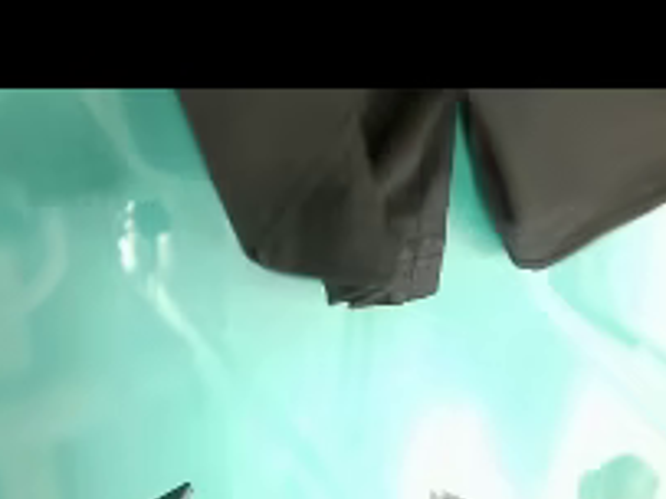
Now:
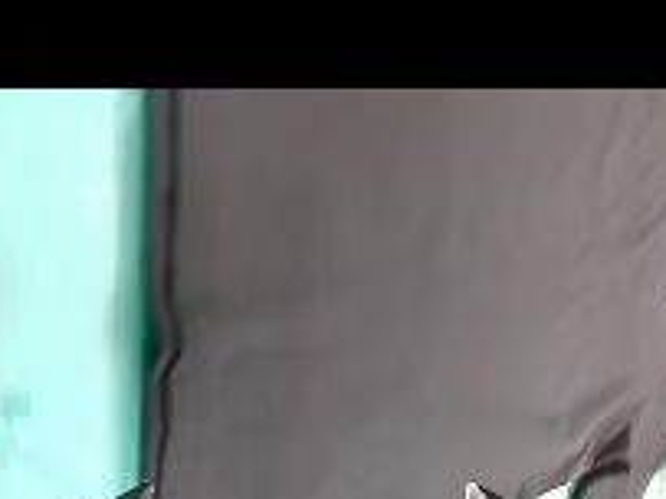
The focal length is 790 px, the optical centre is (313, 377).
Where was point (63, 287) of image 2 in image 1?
out of view
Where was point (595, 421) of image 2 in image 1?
out of view
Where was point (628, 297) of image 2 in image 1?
out of view
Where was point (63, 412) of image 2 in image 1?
out of view
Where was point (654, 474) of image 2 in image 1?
out of view
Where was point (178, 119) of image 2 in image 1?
out of view
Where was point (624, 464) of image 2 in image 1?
out of view
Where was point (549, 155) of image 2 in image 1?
out of view
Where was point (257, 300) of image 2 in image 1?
out of view
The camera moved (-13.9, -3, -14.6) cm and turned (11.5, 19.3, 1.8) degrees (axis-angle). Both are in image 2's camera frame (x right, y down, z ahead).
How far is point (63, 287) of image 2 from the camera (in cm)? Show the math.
Match in image 1: out of view, so can't triangulate
Depth ≈ 22.2 cm
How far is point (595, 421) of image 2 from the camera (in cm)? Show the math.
Match in image 1: out of view, so can't triangulate
Depth ≈ 54.4 cm
